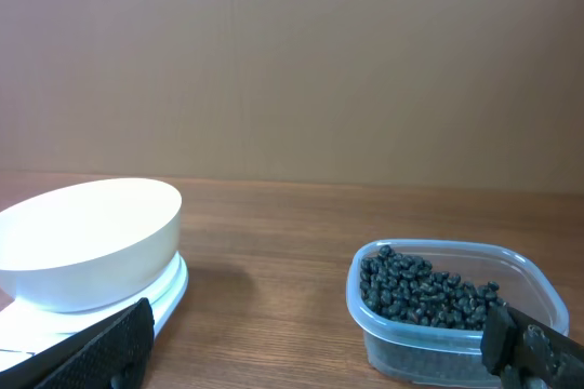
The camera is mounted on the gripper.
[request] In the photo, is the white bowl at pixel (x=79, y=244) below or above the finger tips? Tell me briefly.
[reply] The white bowl at pixel (x=79, y=244) appears above the finger tips in the photo.
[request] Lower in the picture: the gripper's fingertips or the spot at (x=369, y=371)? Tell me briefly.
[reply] The spot at (x=369, y=371) is lower in the picture.
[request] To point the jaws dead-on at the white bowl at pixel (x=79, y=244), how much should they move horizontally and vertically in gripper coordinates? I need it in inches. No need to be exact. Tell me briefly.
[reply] Shift 10 inches to the left and 5 inches down.
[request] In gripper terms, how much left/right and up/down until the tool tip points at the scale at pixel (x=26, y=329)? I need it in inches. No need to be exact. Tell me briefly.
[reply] Jog 10 inches to the left and 6 inches down.
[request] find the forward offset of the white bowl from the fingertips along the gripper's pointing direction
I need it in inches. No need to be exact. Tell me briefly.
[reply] 10 inches or so.
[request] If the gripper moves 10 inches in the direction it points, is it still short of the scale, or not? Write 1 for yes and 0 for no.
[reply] 0
